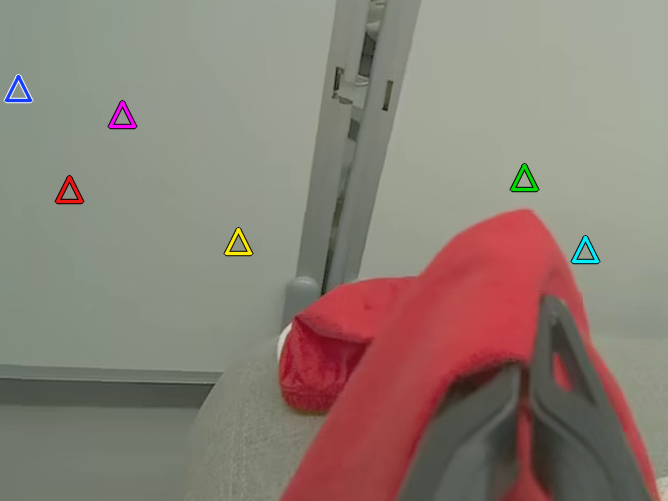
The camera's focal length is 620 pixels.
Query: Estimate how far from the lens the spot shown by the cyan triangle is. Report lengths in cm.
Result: 84.9 centimetres.
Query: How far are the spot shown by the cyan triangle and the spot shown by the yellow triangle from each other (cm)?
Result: 47.6 centimetres.
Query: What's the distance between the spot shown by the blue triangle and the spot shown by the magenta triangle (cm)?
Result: 9.4 centimetres.
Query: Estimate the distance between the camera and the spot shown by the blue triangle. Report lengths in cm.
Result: 71.0 centimetres.
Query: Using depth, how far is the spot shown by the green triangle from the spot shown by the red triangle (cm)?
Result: 52.9 centimetres.
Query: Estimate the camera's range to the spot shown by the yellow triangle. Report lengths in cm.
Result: 81.0 centimetres.
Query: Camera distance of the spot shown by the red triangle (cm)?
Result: 76.5 centimetres.
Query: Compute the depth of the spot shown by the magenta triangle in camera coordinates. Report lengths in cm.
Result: 72.8 centimetres.
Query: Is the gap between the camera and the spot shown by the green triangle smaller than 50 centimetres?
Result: No.
